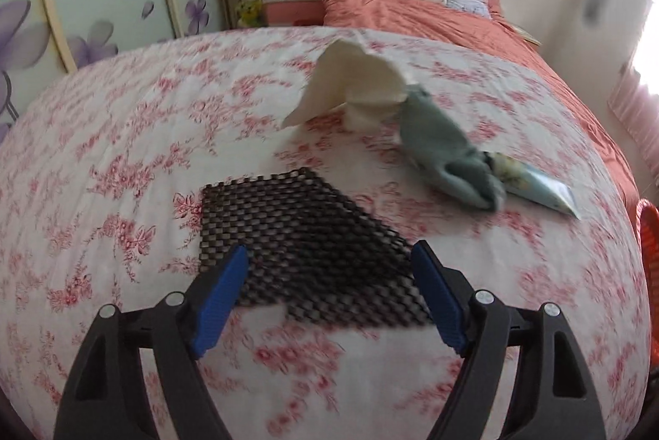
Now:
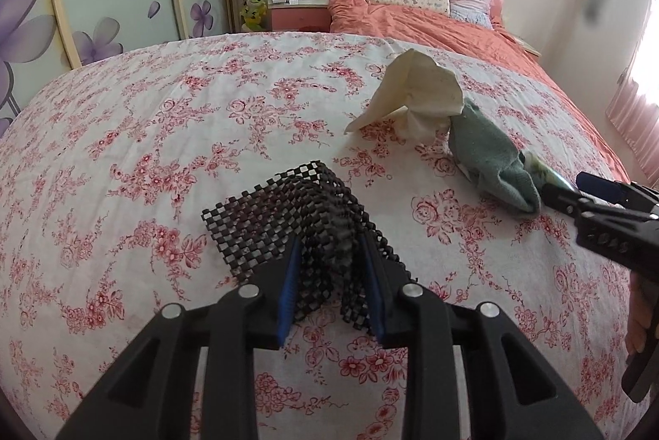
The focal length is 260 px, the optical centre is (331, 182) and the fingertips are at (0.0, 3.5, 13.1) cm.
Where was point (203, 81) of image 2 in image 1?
[174, 82]
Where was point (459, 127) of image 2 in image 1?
[405, 116]
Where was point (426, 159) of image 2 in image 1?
[372, 150]
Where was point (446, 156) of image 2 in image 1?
[395, 147]
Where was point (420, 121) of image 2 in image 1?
[361, 112]
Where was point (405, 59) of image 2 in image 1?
[335, 49]
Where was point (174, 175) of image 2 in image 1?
[138, 173]
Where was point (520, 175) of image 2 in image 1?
[474, 168]
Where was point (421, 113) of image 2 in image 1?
[361, 103]
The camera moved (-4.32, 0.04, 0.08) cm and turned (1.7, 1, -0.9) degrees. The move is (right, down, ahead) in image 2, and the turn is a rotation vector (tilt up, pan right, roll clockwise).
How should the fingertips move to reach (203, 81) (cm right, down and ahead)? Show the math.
Match in image 1: (174, 82)
Lens distortion: too large to triangulate
Depth by eye ≈ 23.7 cm
Right of the camera ≈ -13.5 cm
Down from the camera ≈ -10.8 cm
Offset = (right, down, depth) - fingertips = (-13.5, -10.8, 23.7) - (0.0, 3.5, 13.1) = (-13.5, -14.3, 10.6) cm
Between the fingers? no
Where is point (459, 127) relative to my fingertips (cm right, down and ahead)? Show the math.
Match in image 1: (405, 116)
Lens distortion: too large to triangulate
Depth by eye ≈ 15.8 cm
Right of the camera ≈ 8.7 cm
Down from the camera ≈ -3.8 cm
Offset = (right, down, depth) - fingertips = (8.7, -3.8, 15.8) - (0.0, 3.5, 13.1) = (8.7, -7.3, 2.7) cm
Between the fingers? no
